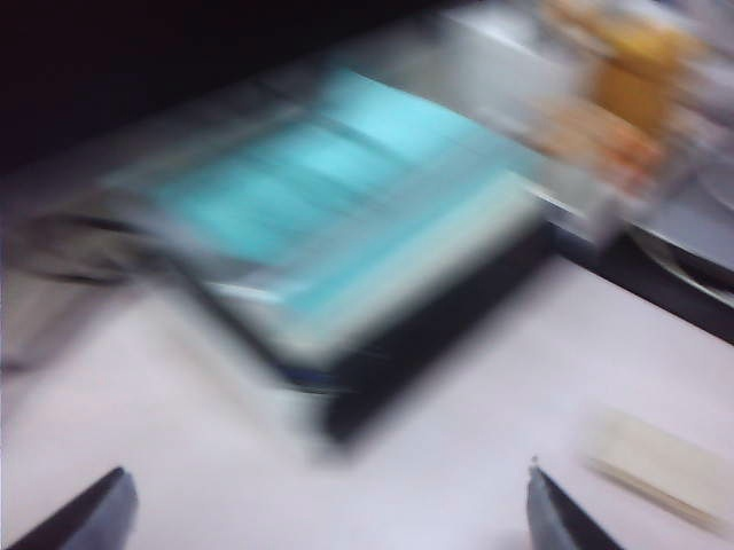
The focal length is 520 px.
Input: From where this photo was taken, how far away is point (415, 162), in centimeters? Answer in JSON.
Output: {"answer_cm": 39.7}
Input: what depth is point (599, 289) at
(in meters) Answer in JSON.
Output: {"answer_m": 0.436}
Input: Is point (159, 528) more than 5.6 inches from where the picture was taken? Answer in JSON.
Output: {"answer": true}
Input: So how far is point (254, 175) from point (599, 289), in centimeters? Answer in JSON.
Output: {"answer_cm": 29.4}
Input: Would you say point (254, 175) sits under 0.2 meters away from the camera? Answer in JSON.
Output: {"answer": false}
